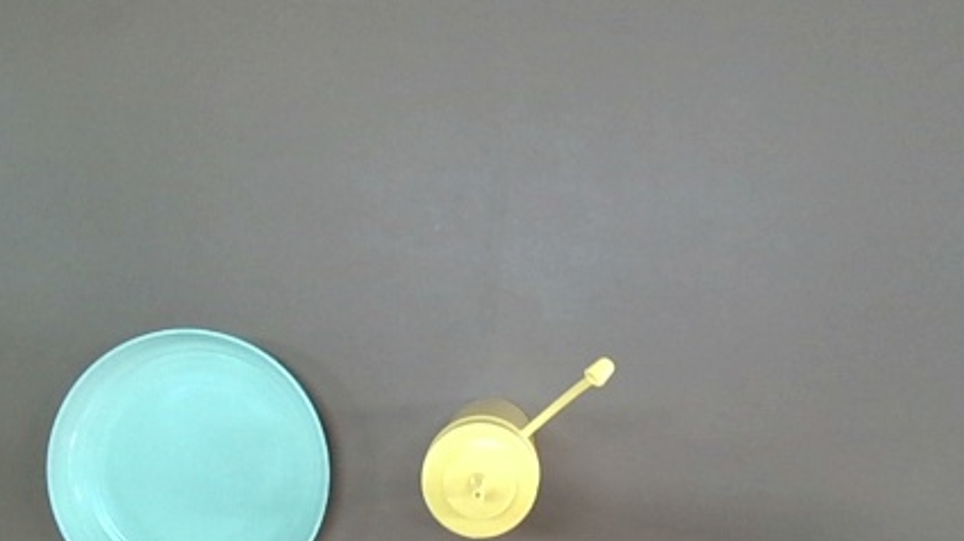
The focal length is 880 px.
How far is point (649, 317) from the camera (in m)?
0.621
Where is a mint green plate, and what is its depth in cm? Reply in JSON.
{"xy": [187, 446], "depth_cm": 62.4}
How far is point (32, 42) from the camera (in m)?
0.629
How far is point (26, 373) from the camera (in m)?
0.633
